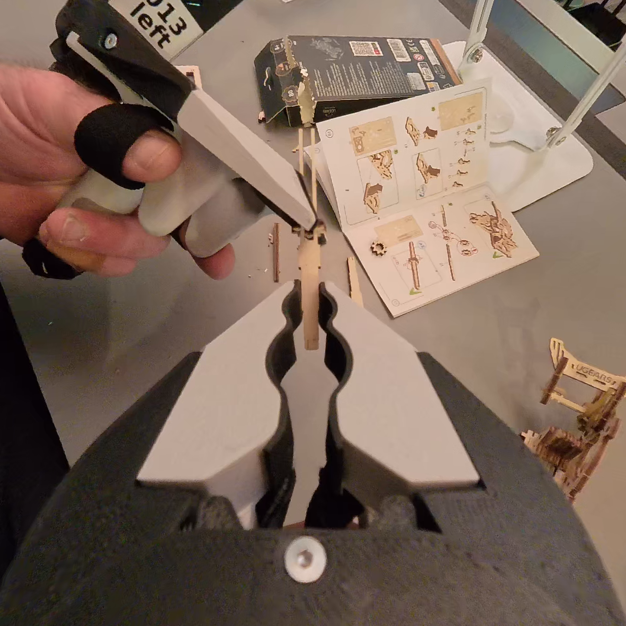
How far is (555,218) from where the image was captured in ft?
1.146

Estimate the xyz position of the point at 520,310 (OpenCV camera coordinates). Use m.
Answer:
(0.179, -0.001, 0.301)

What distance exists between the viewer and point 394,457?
0.221ft

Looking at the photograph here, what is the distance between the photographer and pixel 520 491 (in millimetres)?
62

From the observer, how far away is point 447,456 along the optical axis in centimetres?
6.8

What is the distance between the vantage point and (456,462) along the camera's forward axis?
6.7cm

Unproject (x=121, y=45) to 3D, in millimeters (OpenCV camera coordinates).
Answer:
(-70, -99, 130)

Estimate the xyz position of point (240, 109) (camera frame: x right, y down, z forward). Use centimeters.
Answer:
(-7.1, -20.0, 34.7)

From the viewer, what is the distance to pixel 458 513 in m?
0.058

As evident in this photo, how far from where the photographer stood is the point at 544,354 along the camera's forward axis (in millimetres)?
287

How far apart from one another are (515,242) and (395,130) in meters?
0.151

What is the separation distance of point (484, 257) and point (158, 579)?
1.090ft

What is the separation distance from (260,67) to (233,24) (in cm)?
8.8

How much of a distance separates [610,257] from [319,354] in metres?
0.306

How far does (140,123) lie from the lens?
0.447ft

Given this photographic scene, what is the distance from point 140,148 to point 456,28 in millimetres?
506

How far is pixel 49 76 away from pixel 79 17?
0.084 ft

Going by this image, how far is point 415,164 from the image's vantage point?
0.313m
